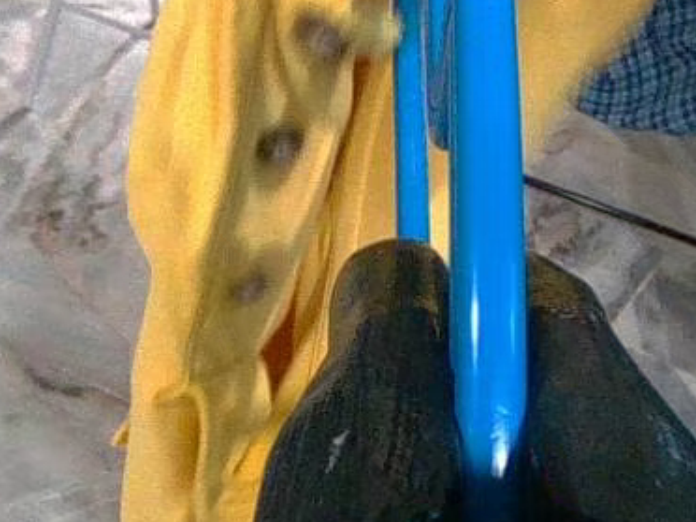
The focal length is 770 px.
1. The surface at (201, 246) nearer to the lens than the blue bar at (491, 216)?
no
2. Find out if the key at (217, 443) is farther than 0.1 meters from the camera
The camera can't see the key from here.
